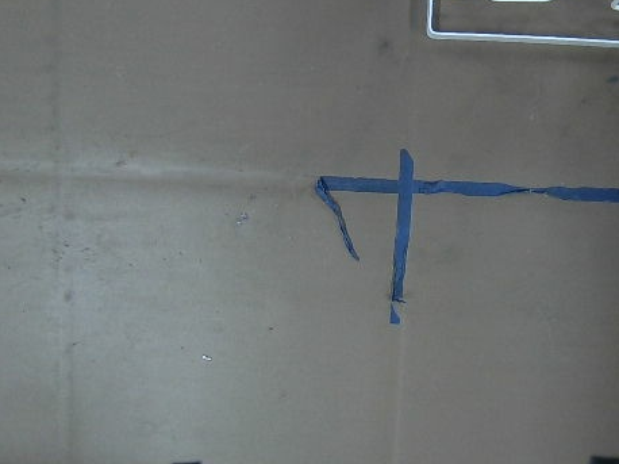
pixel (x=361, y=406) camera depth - 472 millimetres
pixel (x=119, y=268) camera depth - 474 millimetres
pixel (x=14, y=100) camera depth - 466 millimetres
